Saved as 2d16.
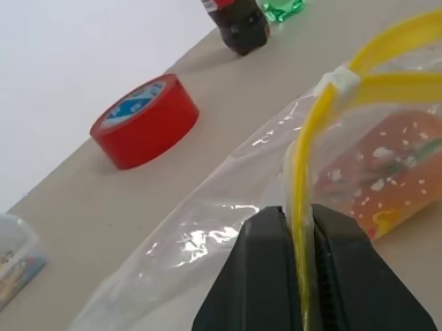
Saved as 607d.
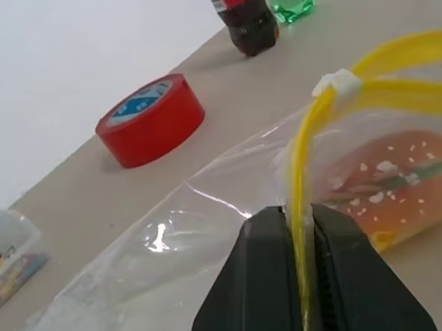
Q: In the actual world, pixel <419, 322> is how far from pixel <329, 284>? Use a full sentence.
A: The segment joining pixel <419, 322> and pixel <329, 284> has a length of 0.5 inches.
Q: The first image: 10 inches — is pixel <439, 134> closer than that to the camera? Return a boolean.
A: True
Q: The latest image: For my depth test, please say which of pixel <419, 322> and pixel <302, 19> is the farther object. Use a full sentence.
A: Comparing how far pixel <419, 322> and pixel <302, 19> are from the camera, the farther is pixel <302, 19>.
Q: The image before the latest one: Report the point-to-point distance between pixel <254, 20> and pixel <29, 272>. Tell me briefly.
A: As the crow flies, pixel <254, 20> to pixel <29, 272> is 14.7 inches.
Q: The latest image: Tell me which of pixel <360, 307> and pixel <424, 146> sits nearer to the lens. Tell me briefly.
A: Depth-wise, of pixel <360, 307> and pixel <424, 146>, the nearer is pixel <360, 307>.
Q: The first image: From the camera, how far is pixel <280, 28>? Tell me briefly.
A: The camera is separated from pixel <280, 28> by 23.4 inches.
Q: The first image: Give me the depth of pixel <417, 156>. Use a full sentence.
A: The estimated depth of pixel <417, 156> from the camera is 8.2 inches.
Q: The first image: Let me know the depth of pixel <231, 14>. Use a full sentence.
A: The estimated depth of pixel <231, 14> from the camera is 21.3 inches.
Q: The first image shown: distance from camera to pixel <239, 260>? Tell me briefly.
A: Pixel <239, 260> sits 2.9 inches from the camera.
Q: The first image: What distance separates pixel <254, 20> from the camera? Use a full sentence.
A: From the look of it, pixel <254, 20> is 21.8 inches from the camera.
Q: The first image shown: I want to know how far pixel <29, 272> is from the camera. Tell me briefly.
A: The distance between the lens and pixel <29, 272> is 15.8 inches.
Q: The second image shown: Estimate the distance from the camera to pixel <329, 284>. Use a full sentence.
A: The distance from the camera to pixel <329, 284> comes out to 2.7 inches.
